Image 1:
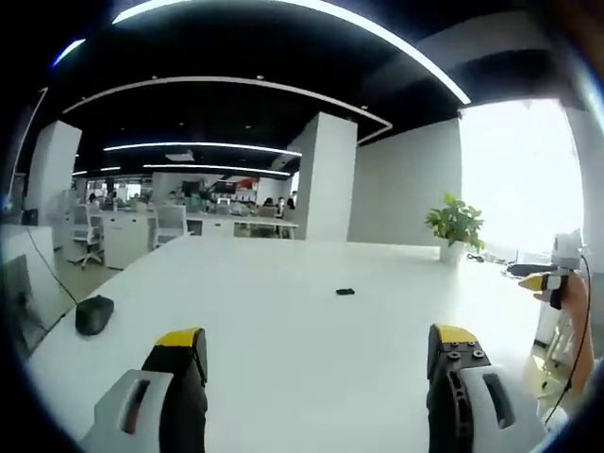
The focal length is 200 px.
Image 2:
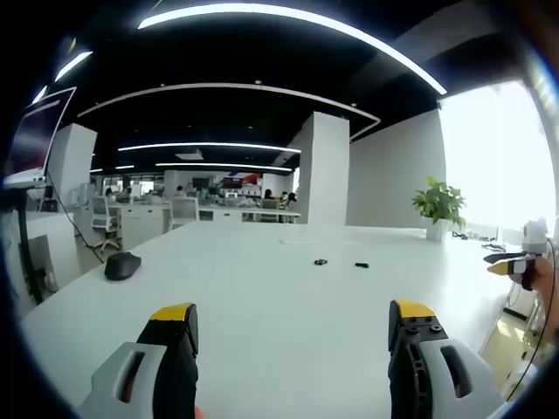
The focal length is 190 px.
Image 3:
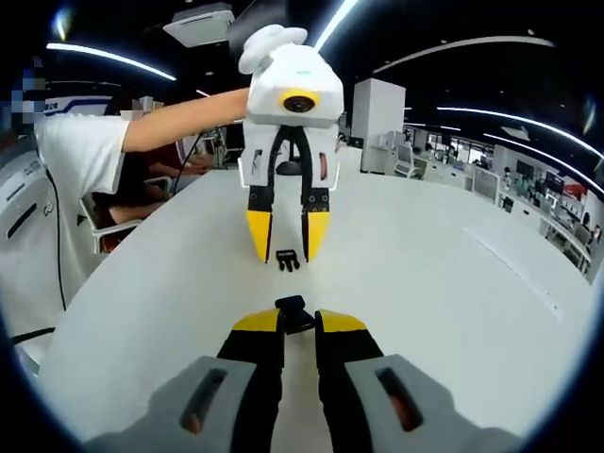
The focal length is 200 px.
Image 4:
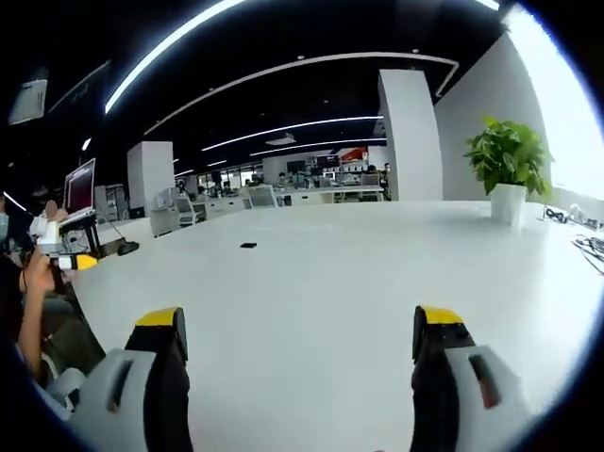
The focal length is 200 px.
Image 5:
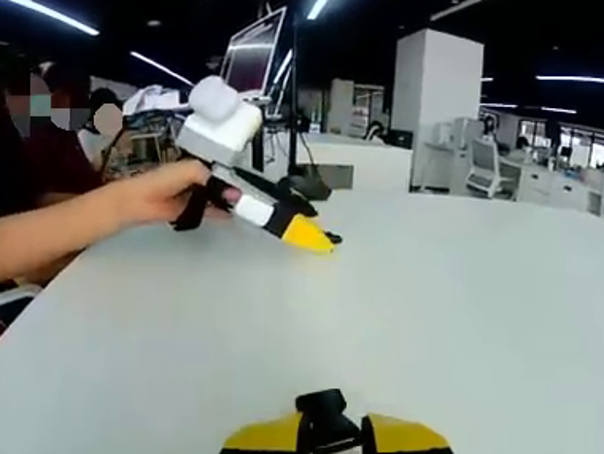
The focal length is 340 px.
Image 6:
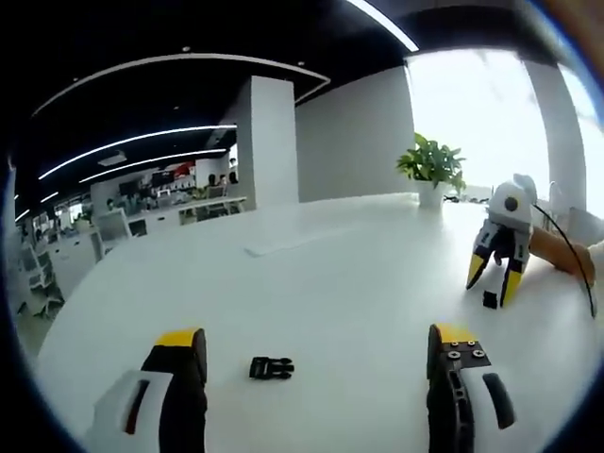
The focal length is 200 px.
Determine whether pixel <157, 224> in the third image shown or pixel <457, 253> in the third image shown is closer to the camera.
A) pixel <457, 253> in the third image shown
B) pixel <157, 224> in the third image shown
A) pixel <457, 253> in the third image shown
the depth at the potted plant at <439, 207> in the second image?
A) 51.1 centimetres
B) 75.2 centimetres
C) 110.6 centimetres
B) 75.2 centimetres
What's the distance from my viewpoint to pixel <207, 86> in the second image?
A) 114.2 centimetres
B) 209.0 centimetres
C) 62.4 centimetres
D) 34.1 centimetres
B) 209.0 centimetres
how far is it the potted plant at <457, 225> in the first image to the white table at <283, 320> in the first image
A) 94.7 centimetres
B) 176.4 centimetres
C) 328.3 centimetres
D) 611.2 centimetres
A) 94.7 centimetres
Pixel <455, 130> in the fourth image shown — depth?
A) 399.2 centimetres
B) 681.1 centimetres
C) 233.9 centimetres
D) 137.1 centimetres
C) 233.9 centimetres
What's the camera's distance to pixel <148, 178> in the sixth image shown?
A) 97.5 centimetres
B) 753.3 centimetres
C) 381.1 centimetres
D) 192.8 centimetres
C) 381.1 centimetres
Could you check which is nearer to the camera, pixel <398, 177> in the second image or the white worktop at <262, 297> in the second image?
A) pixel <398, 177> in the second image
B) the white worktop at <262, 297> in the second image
B) the white worktop at <262, 297> in the second image
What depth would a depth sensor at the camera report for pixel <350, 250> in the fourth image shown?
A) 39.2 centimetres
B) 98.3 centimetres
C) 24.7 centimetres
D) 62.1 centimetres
A) 39.2 centimetres
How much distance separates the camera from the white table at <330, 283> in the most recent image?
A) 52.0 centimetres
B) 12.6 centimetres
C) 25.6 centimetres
C) 25.6 centimetres
